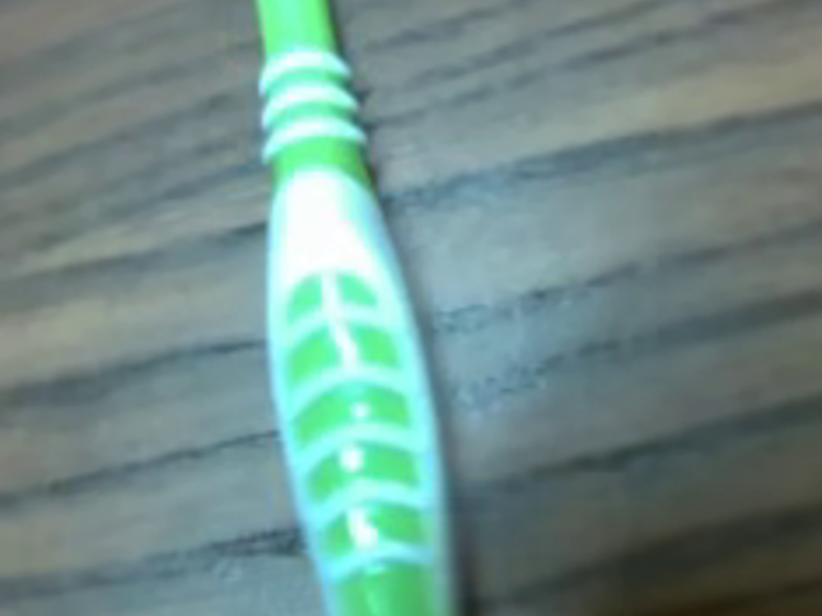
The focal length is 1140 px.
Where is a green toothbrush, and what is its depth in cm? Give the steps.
Pixel: (351, 390)
Endpoints: (285, 439), (436, 408)
Span in pixels = √((436 − 285)² + (439 − 408)²) = 154 px
Real span ≈ 1.3 cm
Distance = focal length × real span / span in pixels = 1140 × 1.3 / 154 = 9.6 cm
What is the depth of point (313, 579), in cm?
10.2
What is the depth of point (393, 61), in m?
0.106
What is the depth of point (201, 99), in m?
0.107
